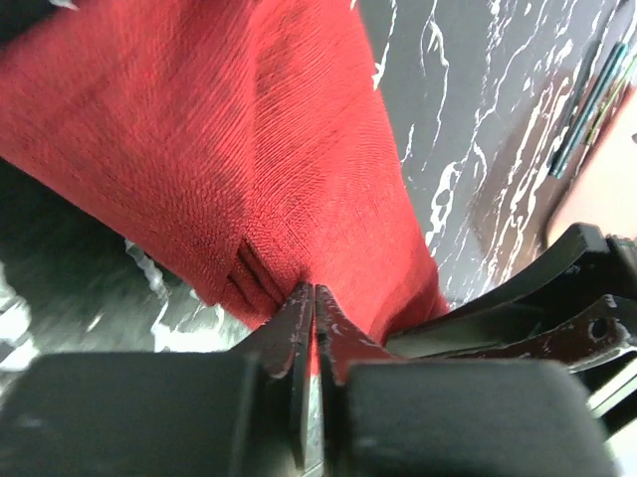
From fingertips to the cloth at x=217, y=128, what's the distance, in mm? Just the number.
73

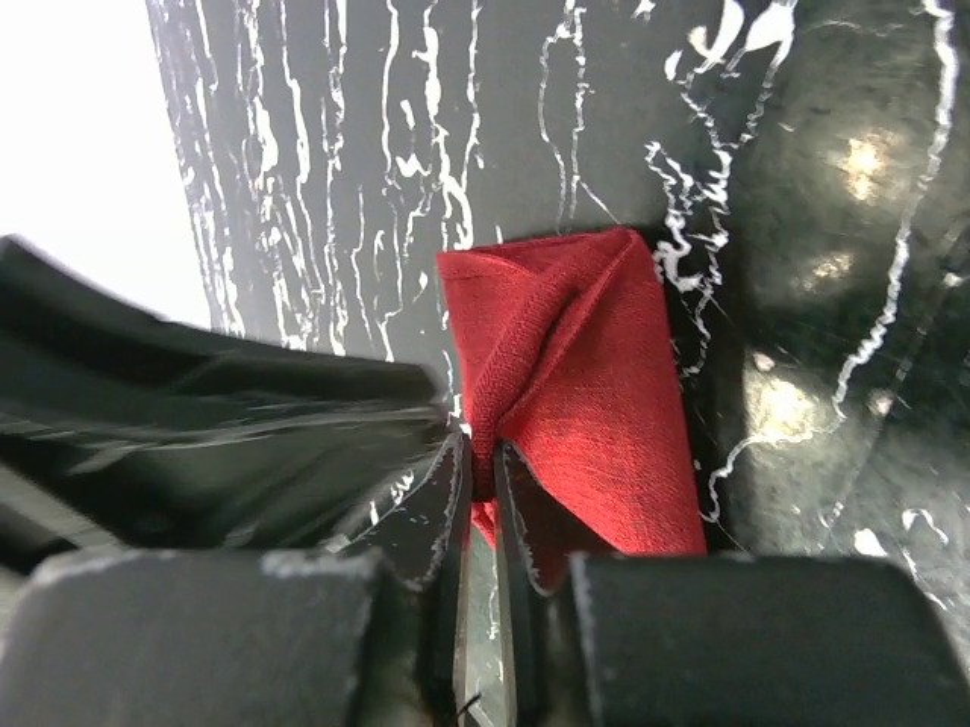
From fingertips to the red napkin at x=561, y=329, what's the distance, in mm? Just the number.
35

